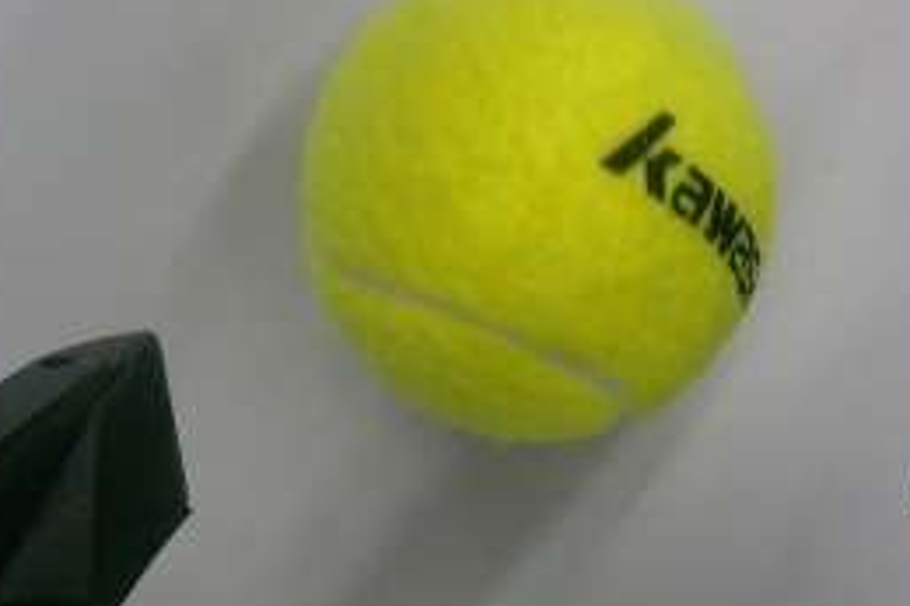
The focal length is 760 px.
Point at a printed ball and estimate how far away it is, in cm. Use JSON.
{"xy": [540, 208], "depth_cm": 8.3}
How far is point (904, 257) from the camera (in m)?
0.156
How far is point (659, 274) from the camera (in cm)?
8.9
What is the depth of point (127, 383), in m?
0.076
